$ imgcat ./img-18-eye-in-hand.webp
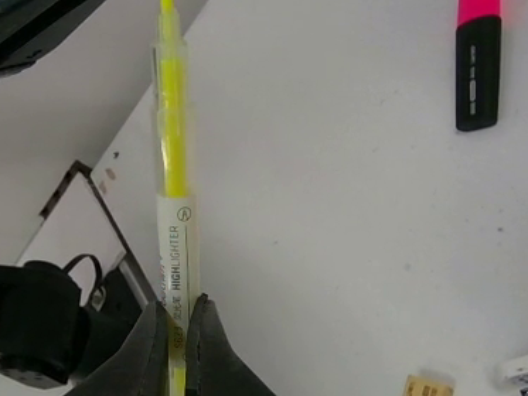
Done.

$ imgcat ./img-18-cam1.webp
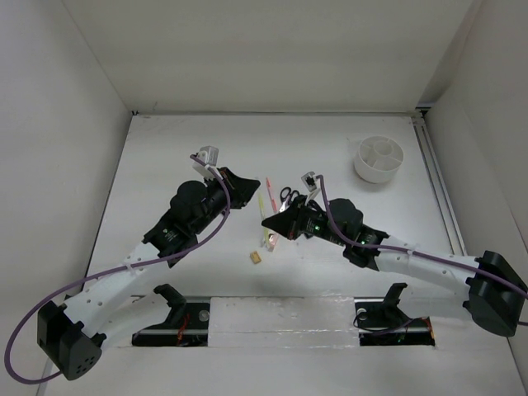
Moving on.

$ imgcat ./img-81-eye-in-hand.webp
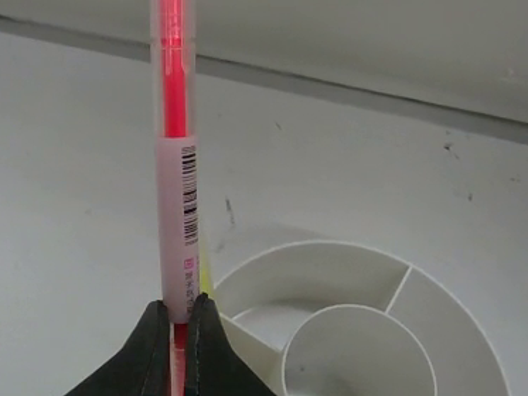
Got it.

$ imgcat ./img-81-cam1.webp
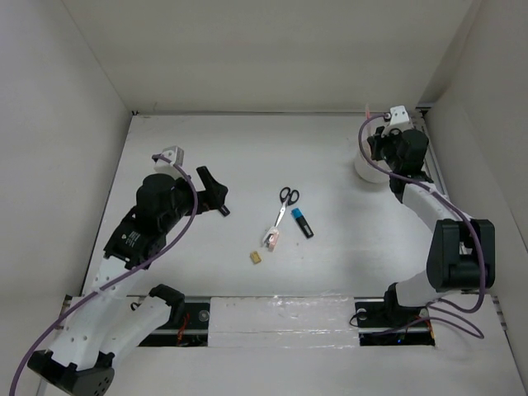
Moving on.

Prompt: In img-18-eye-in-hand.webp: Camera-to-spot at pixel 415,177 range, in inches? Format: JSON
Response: {"value_in": 14.7}

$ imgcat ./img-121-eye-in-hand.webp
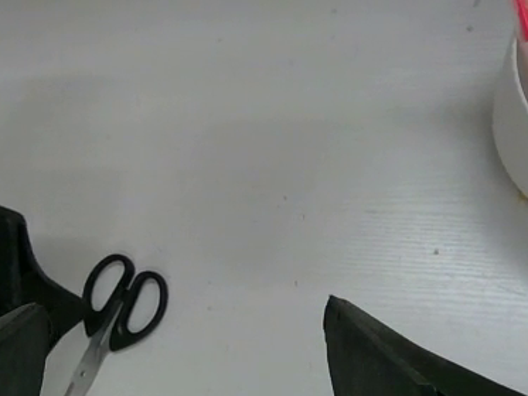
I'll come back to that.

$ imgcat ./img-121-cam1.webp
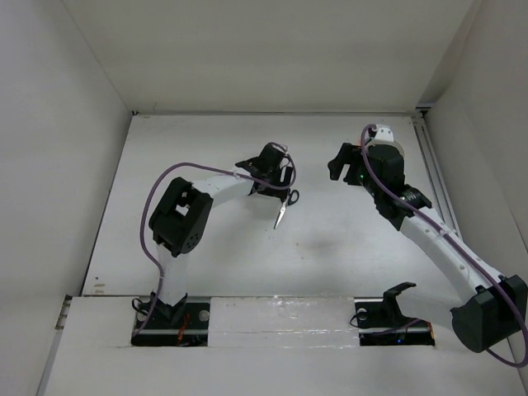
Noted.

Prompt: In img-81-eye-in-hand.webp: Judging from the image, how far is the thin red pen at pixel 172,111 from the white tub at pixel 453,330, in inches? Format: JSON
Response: {"value_in": 7.8}

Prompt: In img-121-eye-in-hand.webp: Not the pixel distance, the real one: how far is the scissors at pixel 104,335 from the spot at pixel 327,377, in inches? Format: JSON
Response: {"value_in": 6.1}

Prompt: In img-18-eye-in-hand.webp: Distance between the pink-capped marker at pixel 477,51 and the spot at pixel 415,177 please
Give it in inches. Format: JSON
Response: {"value_in": 3.3}

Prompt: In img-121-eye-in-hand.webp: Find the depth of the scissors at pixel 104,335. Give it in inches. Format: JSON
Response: {"value_in": 14.7}

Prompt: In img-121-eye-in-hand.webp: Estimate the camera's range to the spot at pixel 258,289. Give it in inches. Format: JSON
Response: {"value_in": 14.4}

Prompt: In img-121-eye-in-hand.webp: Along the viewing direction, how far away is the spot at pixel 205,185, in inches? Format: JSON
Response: {"value_in": 15.6}

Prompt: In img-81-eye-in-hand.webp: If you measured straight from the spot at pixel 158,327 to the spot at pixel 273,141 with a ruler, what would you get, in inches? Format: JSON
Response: {"value_in": 12.6}

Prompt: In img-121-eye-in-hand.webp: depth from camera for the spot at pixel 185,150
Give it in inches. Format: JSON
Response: {"value_in": 16.1}

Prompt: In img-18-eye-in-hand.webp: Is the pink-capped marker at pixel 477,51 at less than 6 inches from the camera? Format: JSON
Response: {"value": false}

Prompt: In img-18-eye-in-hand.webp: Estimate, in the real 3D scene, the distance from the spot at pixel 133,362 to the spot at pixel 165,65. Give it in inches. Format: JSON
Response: {"value_in": 2.5}

